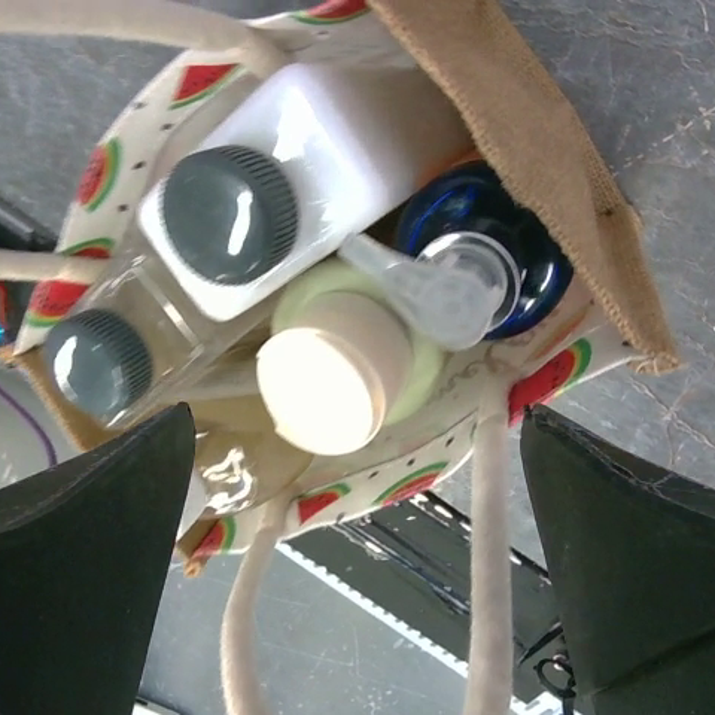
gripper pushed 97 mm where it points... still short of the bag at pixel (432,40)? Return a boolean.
False

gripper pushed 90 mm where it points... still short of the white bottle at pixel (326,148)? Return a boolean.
False

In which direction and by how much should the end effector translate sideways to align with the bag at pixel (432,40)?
Looks like 20 mm to the right.

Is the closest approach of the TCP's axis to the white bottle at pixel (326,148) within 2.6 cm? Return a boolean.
False

